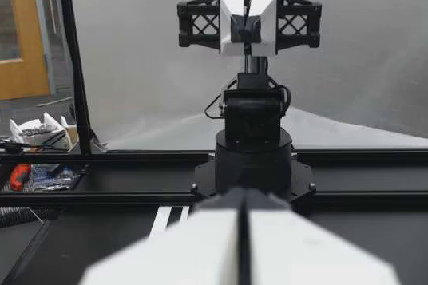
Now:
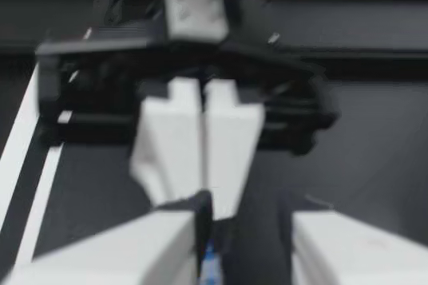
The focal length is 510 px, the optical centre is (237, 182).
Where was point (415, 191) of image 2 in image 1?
[416, 260]
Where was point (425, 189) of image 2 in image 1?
[423, 260]
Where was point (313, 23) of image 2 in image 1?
[343, 179]
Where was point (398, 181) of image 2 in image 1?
[404, 256]
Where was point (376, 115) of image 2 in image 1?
[388, 224]
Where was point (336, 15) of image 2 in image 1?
[359, 175]
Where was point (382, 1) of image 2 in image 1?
[391, 166]
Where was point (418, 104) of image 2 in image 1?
[416, 218]
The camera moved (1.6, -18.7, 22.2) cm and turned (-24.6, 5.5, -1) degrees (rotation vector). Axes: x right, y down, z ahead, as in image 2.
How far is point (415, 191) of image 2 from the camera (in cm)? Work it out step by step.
Same point in image 1: (416, 260)
Lens distortion: small
Corrected for the turn = (416, 260) rotated by (24.6, -5.5, 1) degrees = (366, 40)
Disparity in y = 40 - 191 = -151 px
Pixels from centre = 40 - 182 = -142 px
Depth = (focal length * move down - pixels from centre * move ahead) / disparity = (510 * (-18.7) - (-142) * 22.2) / (-151) = (-9537 - (-3152.4)) / (-151) = -6384.6 / (-151) = 42.3 cm
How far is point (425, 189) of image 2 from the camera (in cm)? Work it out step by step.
Same point in image 1: (423, 260)
Lens distortion: small
Corrected for the turn = (423, 260) rotated by (24.6, -5.5, 1) degrees = (373, 40)
Disparity in y = 40 - 189 = -149 px
Pixels from centre = 40 - 182 = -142 px
Depth = (focal length * move down - pixels from centre * move ahead) / disparity = (510 * (-18.7) - (-142) * 22.2) / (-149) = (-9537 - (-3152.4)) / (-149) = -6384.6 / (-149) = 42.8 cm
